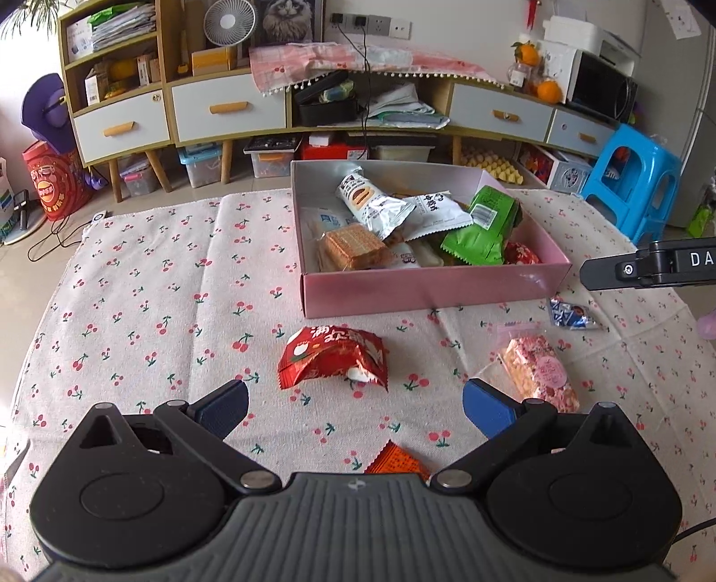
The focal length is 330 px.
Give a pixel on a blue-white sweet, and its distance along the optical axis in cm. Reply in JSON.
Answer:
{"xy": [571, 314], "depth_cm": 26.0}

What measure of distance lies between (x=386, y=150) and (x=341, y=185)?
33.26 inches

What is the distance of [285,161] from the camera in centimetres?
103.5

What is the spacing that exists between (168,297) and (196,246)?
0.230ft

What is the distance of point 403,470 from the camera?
17.2 cm

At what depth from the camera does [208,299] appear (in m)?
0.260

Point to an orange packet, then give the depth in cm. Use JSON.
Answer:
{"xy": [398, 461], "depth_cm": 17.7}

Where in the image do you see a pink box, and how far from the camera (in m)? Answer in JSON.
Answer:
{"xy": [430, 287], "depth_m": 0.248}

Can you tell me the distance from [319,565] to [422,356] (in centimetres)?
20.2

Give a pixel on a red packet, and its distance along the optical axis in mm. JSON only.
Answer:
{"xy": [334, 358], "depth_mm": 203}

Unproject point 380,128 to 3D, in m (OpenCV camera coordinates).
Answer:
(0.082, -0.565, 0.968)

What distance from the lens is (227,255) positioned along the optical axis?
0.298 meters

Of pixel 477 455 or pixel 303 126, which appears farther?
pixel 303 126

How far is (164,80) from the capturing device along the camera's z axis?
708 mm

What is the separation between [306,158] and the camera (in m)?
1.025

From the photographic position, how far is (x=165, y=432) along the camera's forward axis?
0.076 meters

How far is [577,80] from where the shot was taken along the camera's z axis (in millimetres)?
847

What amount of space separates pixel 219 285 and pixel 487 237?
23.2cm

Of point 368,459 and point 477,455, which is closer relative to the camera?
point 477,455

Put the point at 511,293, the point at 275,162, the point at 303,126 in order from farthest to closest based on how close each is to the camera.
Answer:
the point at 275,162, the point at 303,126, the point at 511,293

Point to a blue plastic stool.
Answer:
(631,179)

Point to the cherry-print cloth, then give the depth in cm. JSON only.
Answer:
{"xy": [134, 305], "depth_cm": 25.0}

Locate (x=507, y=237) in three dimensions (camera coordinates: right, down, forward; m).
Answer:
(0.139, -0.062, 0.280)
